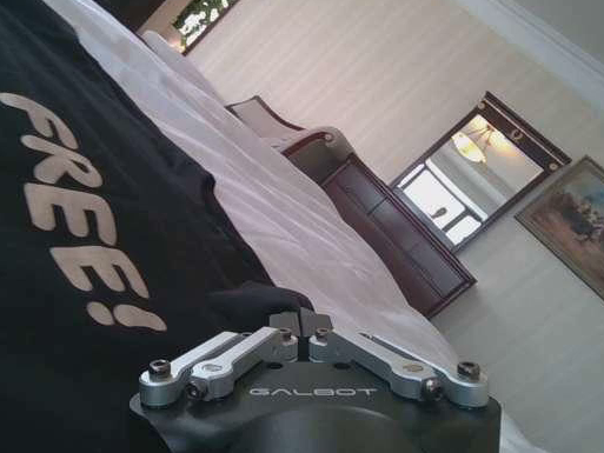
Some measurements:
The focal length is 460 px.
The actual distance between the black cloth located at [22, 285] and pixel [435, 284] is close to 2.89 meters.
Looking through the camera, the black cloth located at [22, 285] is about 0.19 meters away.
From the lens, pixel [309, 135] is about 3.02 meters away.
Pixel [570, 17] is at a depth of 3.04 meters.
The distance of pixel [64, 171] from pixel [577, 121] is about 3.64 meters.
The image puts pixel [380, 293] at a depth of 0.97 meters.
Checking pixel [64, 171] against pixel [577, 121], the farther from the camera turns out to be pixel [577, 121].
